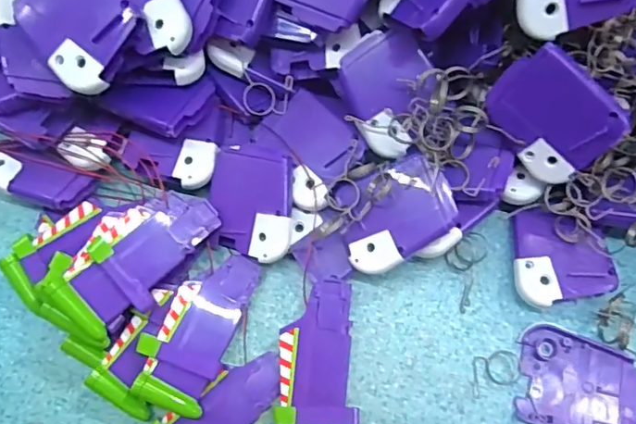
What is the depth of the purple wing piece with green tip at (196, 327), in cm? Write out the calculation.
Endpoints: (232, 255), (167, 411)
Physical size: about 9.3 cm
Size in pixels = sqrt((232 - 167)^2 + (411 - 255)^2) = 169 px
Focal length: about 540 px
Distance = focal length * physical size / size in pixels = 540 * 9.3 / 169 = 29.7 cm
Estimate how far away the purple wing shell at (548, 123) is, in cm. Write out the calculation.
Endpoints: (513, 62), (594, 161)
Physical size: about 6.4 cm
Size in pixels = sqrt((594 - 513)^2 + (161 - 62)^2) = 128 px
Distance = focal length * physical size / size in pixels = 540 * 6.4 / 128 = 27.0 cm
